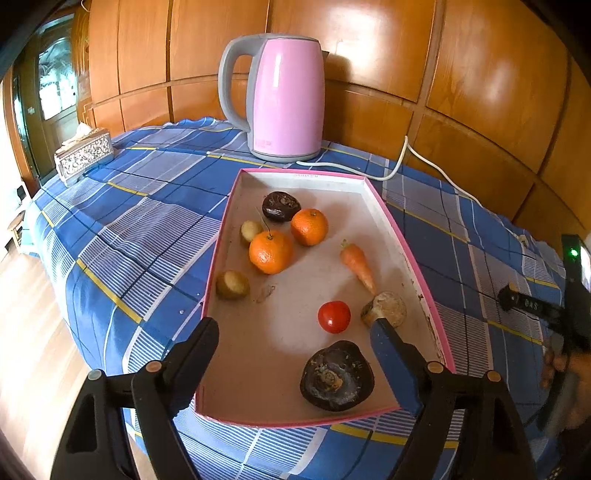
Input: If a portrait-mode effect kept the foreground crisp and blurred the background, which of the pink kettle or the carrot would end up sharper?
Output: the carrot
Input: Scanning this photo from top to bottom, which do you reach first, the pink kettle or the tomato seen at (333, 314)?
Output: the pink kettle
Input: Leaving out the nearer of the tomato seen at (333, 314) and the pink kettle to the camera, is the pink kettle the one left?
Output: yes
